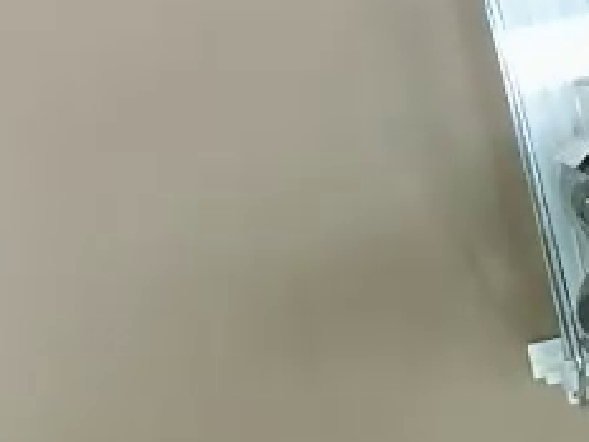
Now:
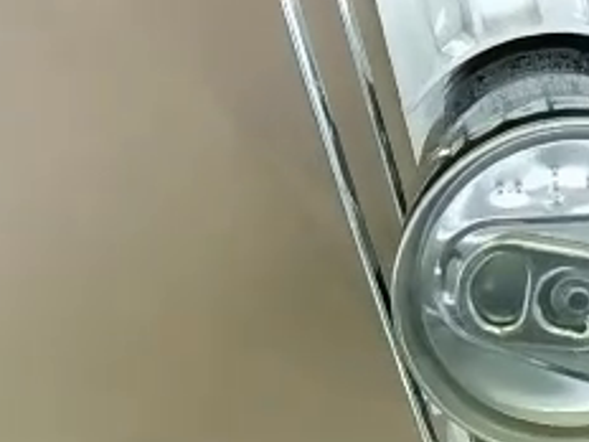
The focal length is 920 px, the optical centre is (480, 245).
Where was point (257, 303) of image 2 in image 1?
[431, 313]
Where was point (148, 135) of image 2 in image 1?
[367, 199]
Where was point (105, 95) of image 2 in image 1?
[339, 171]
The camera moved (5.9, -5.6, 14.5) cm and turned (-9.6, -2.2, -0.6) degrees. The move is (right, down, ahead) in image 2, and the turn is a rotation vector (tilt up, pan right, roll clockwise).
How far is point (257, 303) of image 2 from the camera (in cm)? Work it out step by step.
In image 1: (431, 313)
Lens distortion: small
Without the rotation = (431, 313) rotated by (9.6, 2.2, 0.6) degrees = (466, 158)
Disparity in x = 466 − 257 = 209 px
Pixels from centre = 466 − 480 = -14 px
Depth = (focal length × move right − pixels from centre × move ahead) / disparity = (920 × 5.9 − (-14) × 14.5) / 209 = (5428 − (-203)) / 209 = 5631 / 209 = 26.9 cm
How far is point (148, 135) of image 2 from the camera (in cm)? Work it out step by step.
In image 1: (367, 199)
Lens distortion: too large to triangulate
Estimated depth ≈ 24.5 cm
